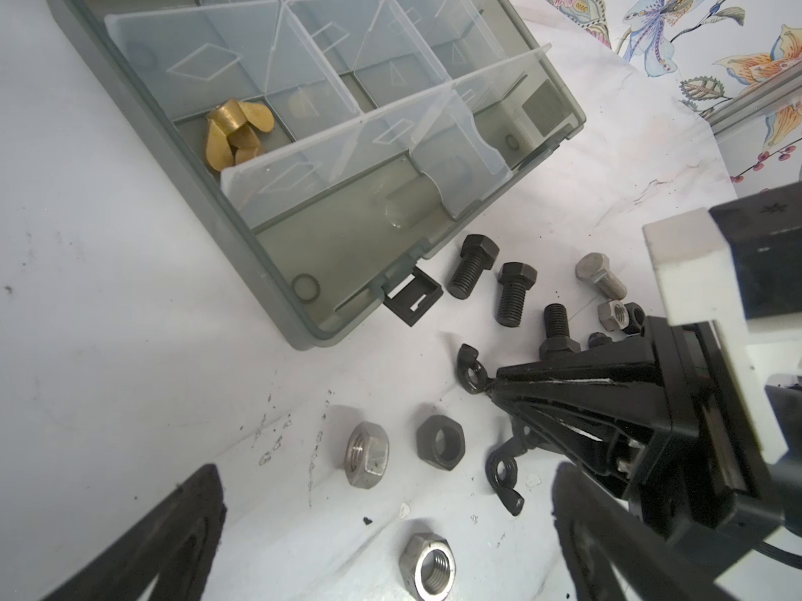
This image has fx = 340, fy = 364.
depth reading for the black nut @ column 445, row 460: 17.9 centimeters
planar fingertip move to the silver nut @ column 429, row 577: right 2.0 centimeters and down 9.8 centimeters
forward gap from the gripper tips along the tool axis to the silver nut @ column 429, row 577: 2.5 centimeters
axial distance tip to the silver bolt @ column 592, row 272: 20.4 centimeters
